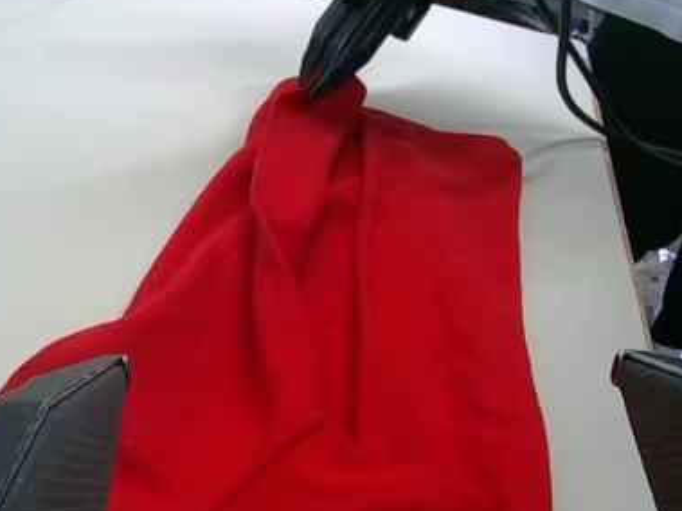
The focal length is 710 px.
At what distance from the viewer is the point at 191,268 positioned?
0.828 feet

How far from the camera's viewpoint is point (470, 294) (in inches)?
11.49

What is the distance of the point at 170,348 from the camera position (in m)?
0.219

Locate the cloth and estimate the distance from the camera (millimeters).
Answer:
(332, 340), 246 millimeters

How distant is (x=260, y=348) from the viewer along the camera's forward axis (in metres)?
0.231

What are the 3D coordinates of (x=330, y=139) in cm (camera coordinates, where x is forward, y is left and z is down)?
(37.8, 0.7, -6.0)

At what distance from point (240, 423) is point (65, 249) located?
112 mm

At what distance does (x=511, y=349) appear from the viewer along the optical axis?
0.870 ft

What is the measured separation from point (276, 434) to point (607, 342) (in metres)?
0.162

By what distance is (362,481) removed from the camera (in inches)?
7.61

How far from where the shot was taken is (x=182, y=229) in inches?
11.27

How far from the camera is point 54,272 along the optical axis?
0.830ft

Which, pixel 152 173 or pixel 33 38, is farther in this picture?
pixel 33 38

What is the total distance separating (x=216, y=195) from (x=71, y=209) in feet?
0.202

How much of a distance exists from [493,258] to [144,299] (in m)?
0.159

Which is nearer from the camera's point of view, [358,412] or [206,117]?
[358,412]

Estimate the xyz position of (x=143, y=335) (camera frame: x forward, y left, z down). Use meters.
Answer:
(0.218, 0.062, 0.025)

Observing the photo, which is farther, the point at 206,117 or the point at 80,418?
the point at 206,117
